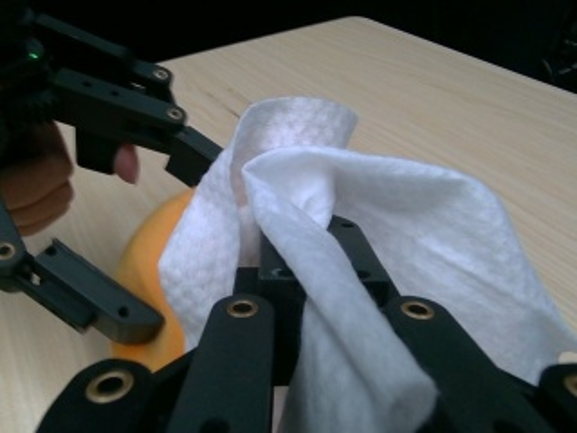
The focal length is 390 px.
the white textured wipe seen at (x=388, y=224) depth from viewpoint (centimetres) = 11
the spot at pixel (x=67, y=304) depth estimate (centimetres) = 11
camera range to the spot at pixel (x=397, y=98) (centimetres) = 44
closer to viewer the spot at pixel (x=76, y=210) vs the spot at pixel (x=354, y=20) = spot at pixel (x=76, y=210)
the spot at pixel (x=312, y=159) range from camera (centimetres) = 10
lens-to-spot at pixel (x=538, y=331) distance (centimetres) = 10
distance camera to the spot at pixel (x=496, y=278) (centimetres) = 10
